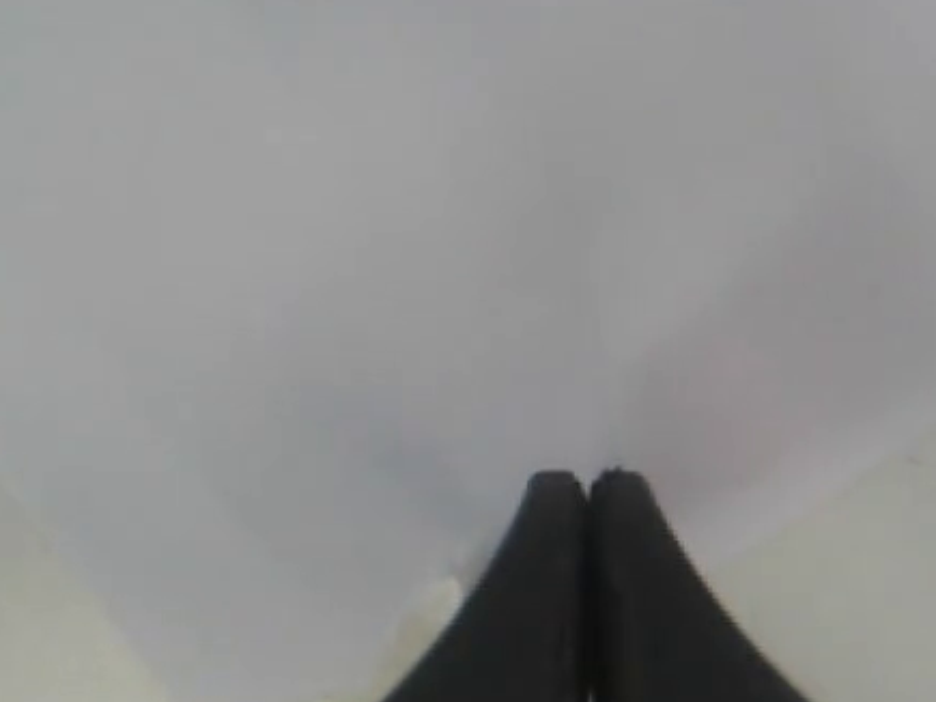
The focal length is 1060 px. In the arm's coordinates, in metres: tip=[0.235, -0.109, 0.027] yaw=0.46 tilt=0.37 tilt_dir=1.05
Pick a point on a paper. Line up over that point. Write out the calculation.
Paper: pixel (366, 164)
Where the gripper would land: (544, 499)
Gap right in the image ≈ -0.022 m
Gap up in the image ≈ 0.043 m
Image right, in the arm's axes = (cos(yaw), sin(yaw)) = (cos(0.46), sin(0.46)) = (0.896, 0.444)
Image up, in the arm's axes = (-sin(yaw), cos(yaw)) = (-0.444, 0.896)
Move = gap right × image right + gap up × image up = -0.022 × (0.896, 0.444) + 0.043 × (-0.444, 0.896) = (-0.039, 0.029) m
Target = tip + move = (0.235, -0.109) + (-0.039, 0.029) = (0.196, -0.080) m
Distance to move = √((-0.039)² + 0.029²) = 0.049 m
Lined up before moving (within 0.02 m)? 0.049 ≥ 0.02, so no
